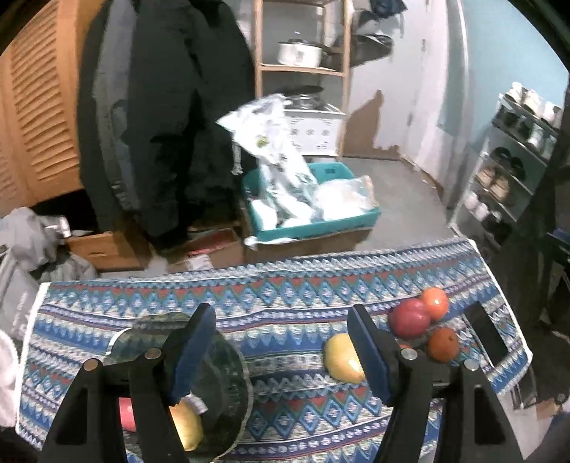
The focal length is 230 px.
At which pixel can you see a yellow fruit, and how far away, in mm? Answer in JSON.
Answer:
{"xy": [186, 426], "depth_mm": 192}

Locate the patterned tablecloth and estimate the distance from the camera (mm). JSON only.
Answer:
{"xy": [292, 411], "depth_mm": 241}

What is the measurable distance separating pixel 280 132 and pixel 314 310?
0.478 metres

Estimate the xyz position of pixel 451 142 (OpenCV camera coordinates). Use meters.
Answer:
(1.216, -0.672, 1.296)

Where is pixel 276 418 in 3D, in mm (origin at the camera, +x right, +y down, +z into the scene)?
(-10, 244, 232)

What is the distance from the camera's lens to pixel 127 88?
0.349m

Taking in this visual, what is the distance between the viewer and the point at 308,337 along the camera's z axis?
1.096ft

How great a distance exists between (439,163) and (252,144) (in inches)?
64.01

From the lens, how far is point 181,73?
1.299ft

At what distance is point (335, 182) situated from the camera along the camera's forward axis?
604 millimetres

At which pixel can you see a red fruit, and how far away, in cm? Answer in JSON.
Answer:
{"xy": [127, 415], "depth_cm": 17.6}

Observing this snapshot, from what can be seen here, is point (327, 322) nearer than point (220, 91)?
Yes

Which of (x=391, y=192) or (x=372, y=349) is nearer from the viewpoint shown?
(x=372, y=349)

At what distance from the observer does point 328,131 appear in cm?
73.1

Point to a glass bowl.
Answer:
(220, 373)

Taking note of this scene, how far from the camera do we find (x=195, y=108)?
0.468 meters

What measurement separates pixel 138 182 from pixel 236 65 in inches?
16.26

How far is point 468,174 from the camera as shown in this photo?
1131 millimetres

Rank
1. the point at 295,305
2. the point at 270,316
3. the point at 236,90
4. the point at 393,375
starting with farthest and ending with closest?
the point at 236,90 → the point at 295,305 → the point at 270,316 → the point at 393,375

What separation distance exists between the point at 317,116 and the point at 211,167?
379 millimetres

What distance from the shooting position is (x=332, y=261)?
0.436 meters
